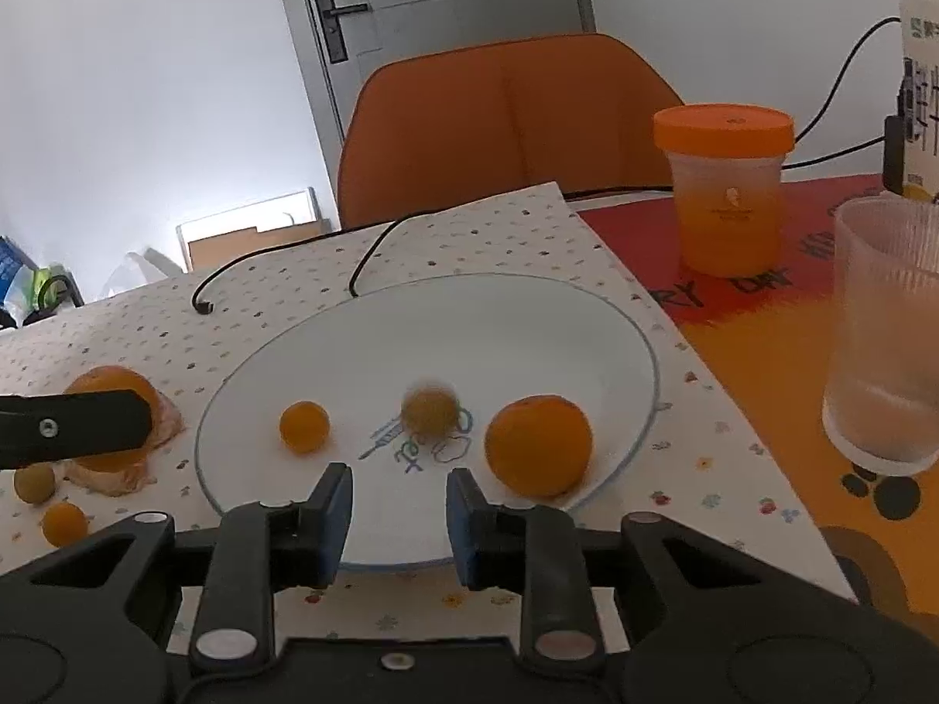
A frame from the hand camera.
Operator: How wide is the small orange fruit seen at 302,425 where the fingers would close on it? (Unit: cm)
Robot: I'd put it at 2.4 cm.
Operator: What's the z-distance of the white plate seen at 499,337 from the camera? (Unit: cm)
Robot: 31.0 cm, roughly.
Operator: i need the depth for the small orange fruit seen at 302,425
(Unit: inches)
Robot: I'd estimate 10.7 in.
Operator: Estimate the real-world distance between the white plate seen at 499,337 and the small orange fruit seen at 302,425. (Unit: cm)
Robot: Roughly 11.6 cm.
